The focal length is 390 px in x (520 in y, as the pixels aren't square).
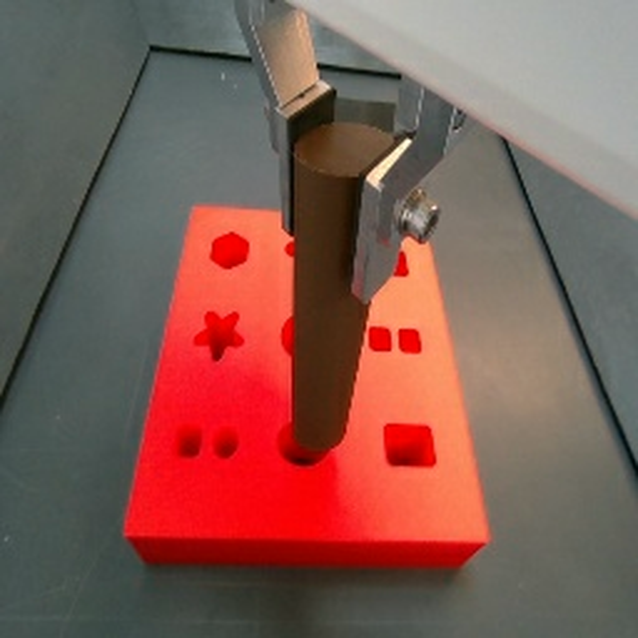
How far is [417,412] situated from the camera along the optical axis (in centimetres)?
28.5

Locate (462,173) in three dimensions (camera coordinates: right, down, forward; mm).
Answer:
(201, -149, 519)

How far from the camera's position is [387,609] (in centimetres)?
26.7

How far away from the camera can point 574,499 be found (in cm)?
31.5

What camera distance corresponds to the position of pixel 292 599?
10.42 inches

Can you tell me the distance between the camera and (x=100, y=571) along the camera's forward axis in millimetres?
262

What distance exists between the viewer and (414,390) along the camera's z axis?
0.29 metres

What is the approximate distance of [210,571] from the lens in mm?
268

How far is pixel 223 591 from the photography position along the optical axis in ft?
0.86

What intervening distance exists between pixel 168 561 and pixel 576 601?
29.1 cm

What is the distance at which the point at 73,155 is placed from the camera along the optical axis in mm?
426

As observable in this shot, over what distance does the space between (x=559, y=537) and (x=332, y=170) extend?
0.30m

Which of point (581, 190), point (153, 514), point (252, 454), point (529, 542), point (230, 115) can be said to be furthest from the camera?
point (230, 115)

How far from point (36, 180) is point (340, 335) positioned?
36.8cm

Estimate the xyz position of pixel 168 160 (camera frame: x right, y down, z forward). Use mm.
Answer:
(-176, -149, 478)

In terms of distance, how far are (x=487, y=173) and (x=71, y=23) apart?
547mm

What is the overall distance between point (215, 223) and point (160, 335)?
9.2cm

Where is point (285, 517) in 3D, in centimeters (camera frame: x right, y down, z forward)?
(-1.6, 9.1, 24.3)

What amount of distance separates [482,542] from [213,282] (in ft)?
0.80

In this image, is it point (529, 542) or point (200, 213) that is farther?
point (200, 213)

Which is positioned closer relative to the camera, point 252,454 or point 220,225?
point 252,454

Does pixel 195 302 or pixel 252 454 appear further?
pixel 195 302

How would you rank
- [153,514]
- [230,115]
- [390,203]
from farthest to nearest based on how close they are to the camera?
[230,115], [153,514], [390,203]
